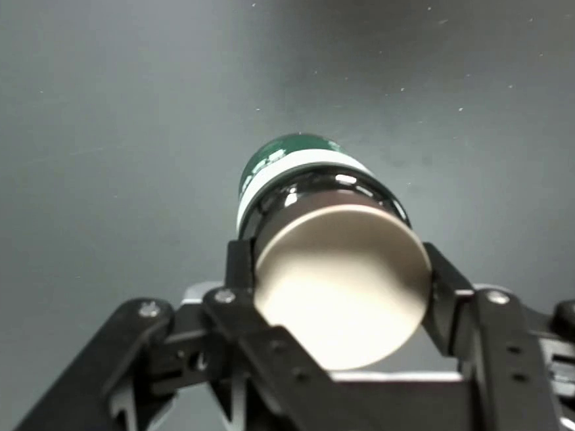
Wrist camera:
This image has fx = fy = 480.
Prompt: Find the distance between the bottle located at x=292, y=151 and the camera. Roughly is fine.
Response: 20 centimetres.

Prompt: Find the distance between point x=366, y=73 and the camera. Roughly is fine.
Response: 46 centimetres.

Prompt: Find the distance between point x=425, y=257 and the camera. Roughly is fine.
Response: 15 centimetres.

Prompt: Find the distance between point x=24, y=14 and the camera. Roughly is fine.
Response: 47 centimetres.

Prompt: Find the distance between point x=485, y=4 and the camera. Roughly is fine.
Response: 44 centimetres.

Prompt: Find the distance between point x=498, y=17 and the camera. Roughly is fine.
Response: 45 centimetres.

